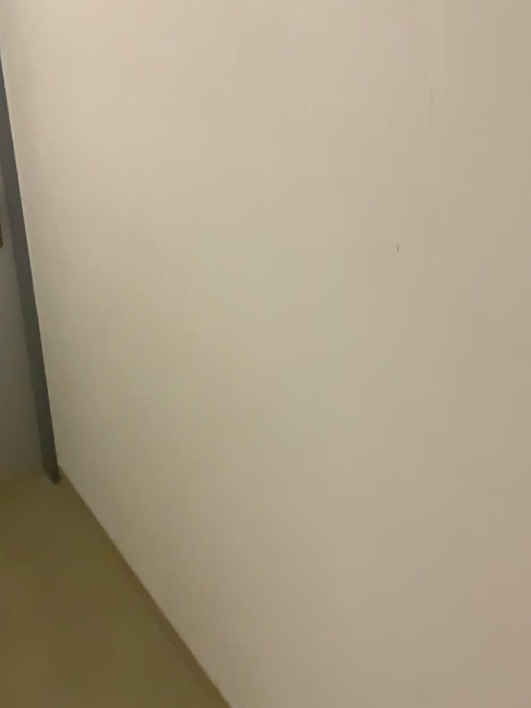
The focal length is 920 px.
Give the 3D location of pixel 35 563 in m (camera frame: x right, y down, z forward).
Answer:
(-0.70, 0.64, 2.80)

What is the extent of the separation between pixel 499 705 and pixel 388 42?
80 centimetres

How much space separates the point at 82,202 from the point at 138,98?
57 cm

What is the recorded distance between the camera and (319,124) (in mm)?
1252

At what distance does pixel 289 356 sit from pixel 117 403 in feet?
3.49

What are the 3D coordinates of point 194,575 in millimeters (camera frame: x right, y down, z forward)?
(-161, 504, 2102)

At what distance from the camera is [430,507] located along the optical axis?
1.18 meters

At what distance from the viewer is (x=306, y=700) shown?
5.50 feet

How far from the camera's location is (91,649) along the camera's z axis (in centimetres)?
238

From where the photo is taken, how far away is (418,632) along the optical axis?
1272 millimetres

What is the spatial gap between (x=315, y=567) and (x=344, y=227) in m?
0.59

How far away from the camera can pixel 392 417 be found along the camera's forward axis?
122 centimetres

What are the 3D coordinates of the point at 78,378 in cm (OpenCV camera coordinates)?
(-58, 7, 282)

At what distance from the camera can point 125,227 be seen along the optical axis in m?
2.08

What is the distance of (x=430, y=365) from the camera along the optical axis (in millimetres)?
1123

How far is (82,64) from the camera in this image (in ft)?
7.02

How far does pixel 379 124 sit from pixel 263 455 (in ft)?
2.28
